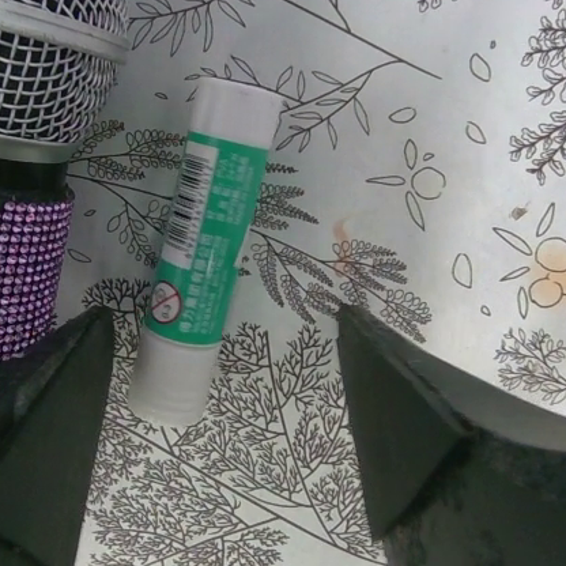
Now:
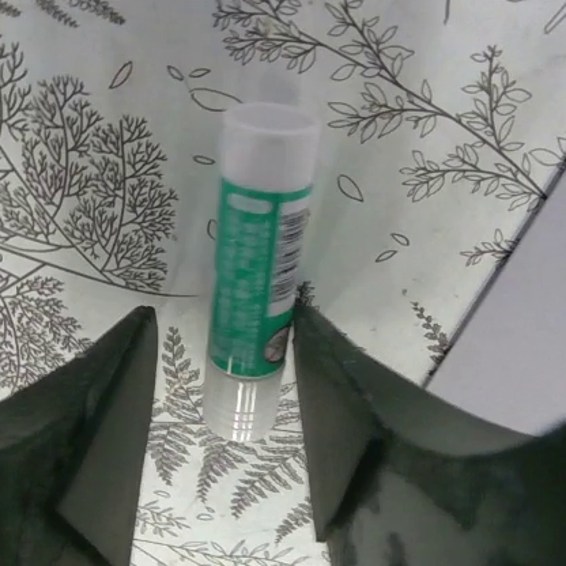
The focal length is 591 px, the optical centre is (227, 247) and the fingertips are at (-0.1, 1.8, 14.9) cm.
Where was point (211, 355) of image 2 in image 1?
out of view
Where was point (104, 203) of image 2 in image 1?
[354, 475]
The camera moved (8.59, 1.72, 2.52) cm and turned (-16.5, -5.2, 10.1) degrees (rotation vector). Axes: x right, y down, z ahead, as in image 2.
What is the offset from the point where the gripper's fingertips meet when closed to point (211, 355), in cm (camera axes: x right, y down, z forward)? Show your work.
Match in image 1: out of view, so can't triangulate
Estimated depth ~ 14.7 cm
Right of the camera = (x - centre x) * depth / focal length = (211 - 227) * 14.7 / 591 = -0.4 cm
Down from the camera = (y - centre y) * depth / focal length = (355 - 247) * 14.7 / 591 = 2.7 cm
Offset = (right, down, depth) - fingertips = (-0.4, 2.7, 14.7) - (-0.1, 1.8, 14.9) = (-0.3, 0.9, -0.2) cm
Between the fingers? yes
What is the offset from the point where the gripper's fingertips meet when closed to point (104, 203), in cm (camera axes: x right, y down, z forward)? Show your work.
Match in image 1: (354, 475)
Lens distortion: small
Corrected for the turn = (354, 475) rotated by (16.5, 5.2, -10.1) degrees = (424, 270)
Disparity in x = 424 - 104 = 320 px
Pixels from centre = 424 - 227 = 197 px
Depth = (focal length * move right - pixels from centre * move ahead) / disparity = (591 * 8.59 - 197 * 2.52) / 320 = (5076.69 - 496.44) / 320 = 4580.25 / 320 = 14.3 cm
Right of the camera = (x - centre x) * depth / focal length = (104 - 227) * 14.3 / 591 = -3.0 cm
Down from the camera = (y - centre y) * depth / focal length = (203 - 247) * 14.3 / 591 = -1.1 cm
Offset = (right, down, depth) - fingertips = (-3.0, -1.1, 14.3) - (-0.1, 1.8, 14.9) = (-2.9, -2.9, -0.6) cm
Between the fingers? no
